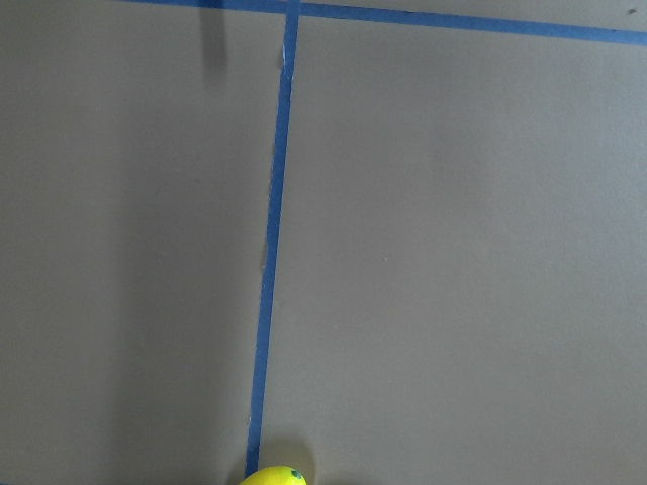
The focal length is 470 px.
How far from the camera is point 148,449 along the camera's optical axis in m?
0.368

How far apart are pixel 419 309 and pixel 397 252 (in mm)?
48

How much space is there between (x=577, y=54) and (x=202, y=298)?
0.346 metres

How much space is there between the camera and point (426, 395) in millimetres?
365

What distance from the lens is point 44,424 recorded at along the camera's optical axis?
14.48 inches

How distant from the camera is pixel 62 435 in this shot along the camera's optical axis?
36.8 centimetres

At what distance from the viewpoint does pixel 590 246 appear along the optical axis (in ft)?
1.186

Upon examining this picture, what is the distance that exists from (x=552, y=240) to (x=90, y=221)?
359 millimetres

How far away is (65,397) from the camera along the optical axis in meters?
0.367

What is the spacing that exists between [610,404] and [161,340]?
35.5cm

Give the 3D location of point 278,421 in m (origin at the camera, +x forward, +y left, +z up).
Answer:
(0.366, 0.036, -0.142)

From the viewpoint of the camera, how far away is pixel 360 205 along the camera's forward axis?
0.362 metres

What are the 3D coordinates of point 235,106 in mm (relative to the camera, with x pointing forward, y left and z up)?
(361, 69, 104)

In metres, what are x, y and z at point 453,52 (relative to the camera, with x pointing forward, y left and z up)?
(0.359, -0.099, 0.145)

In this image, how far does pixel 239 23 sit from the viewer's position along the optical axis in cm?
35.9

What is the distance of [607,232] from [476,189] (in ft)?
0.350

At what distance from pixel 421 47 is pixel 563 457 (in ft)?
1.108

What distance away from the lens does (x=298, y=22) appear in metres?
0.359
